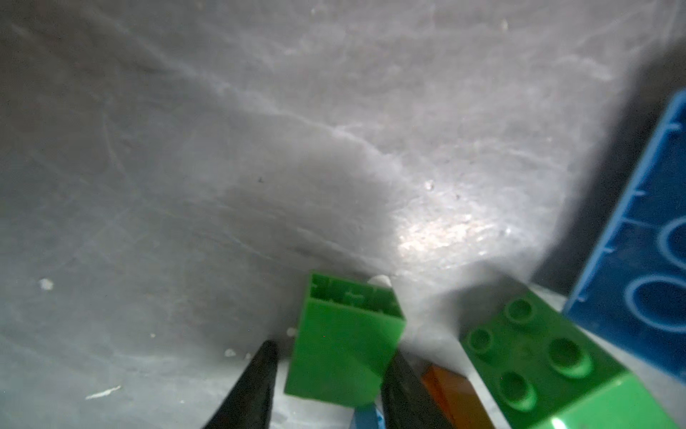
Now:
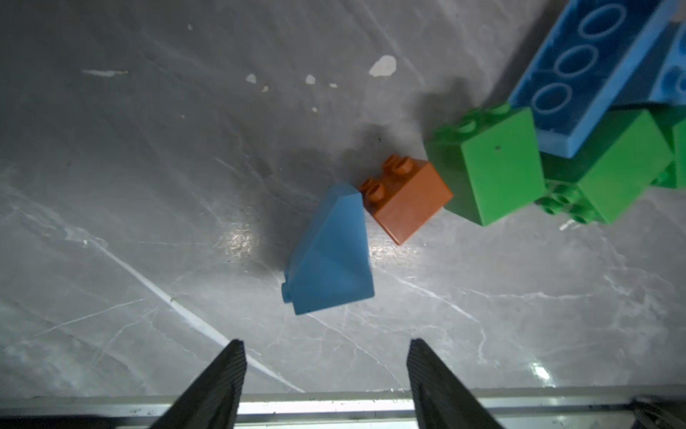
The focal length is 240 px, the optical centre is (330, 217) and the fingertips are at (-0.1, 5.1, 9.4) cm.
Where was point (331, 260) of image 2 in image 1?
out of view
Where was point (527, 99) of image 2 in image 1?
[613, 286]
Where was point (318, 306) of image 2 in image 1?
out of view
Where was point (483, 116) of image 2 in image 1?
[548, 382]
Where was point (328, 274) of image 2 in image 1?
out of view
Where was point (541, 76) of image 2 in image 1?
[634, 255]
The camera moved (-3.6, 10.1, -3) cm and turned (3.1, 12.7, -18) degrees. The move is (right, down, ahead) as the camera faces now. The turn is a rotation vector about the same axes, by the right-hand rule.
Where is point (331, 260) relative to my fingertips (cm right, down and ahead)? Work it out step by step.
Match in image 1: out of view, so can't triangulate
Estimated depth ≈ 10.5 cm
Right of the camera = (x - centre x) · depth / focal length = (331 - 330) · 10.5 / 240 = 0.0 cm
Down from the camera = (y - centre y) · depth / focal length = (260 - 217) · 10.5 / 240 = 1.9 cm
From the fingertips = (right, down, depth) - fingertips = (0.0, 1.9, 10.5) - (-0.1, 5.1, 9.4) = (0.1, -3.2, 1.1) cm
Between the fingers? no
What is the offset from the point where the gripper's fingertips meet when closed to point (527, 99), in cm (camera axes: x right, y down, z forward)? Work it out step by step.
Match in image 1: (613, 286)
Lens distortion: small
Without the rotation = (613, 286) rotated by (-3.1, -12.7, 18) degrees = (487, 350)
Shift in y = 350 - 99 = 251 px
Pixels from centre = 350 - 217 = 133 px
Depth = (focal length · move down - pixels from centre · move ahead) / shift = (240 · 10.1 - 133 · (-3)) / 251 = (2424 - (-399)) / 251 = 2823 / 251 = 11.2 cm
Right of the camera ≈ 9.3 cm
Down from the camera ≈ -5.2 cm
From the fingertips = (right, down, depth) - fingertips = (9.3, -5.2, 11.2) - (-0.1, 5.1, 9.4) = (9.4, -10.3, 1.8) cm
Between the fingers? no
